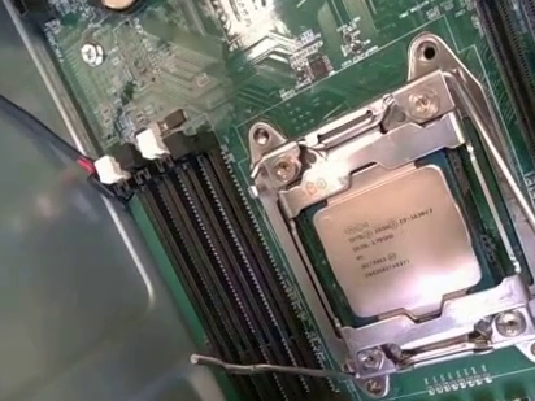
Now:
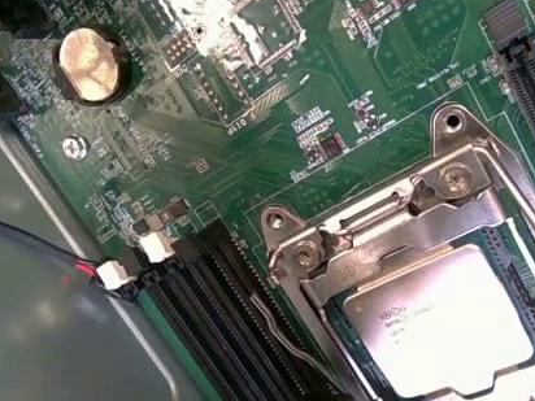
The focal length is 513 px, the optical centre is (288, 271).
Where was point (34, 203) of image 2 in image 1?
[50, 103]
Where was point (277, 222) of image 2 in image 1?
[263, 139]
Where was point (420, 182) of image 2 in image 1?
[392, 104]
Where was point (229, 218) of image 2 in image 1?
[221, 132]
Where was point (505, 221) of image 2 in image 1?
[465, 145]
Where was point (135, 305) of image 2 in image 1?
[126, 209]
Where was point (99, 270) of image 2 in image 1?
[97, 164]
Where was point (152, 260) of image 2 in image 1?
[145, 156]
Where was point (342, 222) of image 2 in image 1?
[319, 137]
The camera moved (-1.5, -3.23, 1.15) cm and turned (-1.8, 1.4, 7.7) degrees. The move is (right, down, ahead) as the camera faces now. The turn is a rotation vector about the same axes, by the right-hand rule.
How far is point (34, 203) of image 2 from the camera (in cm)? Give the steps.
Match in image 1: (50, 103)
Lens distortion: small
Without the rotation = (50, 103) rotated by (1.8, -1.4, -7.7) degrees = (10, 118)
Shift in y = 118 - 203 = -85 px
Pixels from centre = 118 - 271 = -153 px
Depth = (focal length * move down - pixels from centre * move ahead) / shift = (513 * (-3.23) - (-153) * 1.15) / (-85) = (-1656.99 - (-175.95)) / (-85) = -1481.04 / (-85) = 17.4 cm
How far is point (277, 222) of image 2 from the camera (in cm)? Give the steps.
Match in image 1: (263, 139)
Lens distortion: small
Without the rotation = (263, 139) rotated by (1.8, -1.4, -7.7) degrees = (231, 127)
Shift in y = 127 - 222 = -95 px
Pixels from centre = 127 - 271 = -144 px
Depth = (focal length * move down - pixels from centre * move ahead) / shift = (513 * (-3.23) - (-144) * 1.15) / (-95) = (-1656.99 - (-165.6)) / (-95) = -1491.39 / (-95) = 15.7 cm
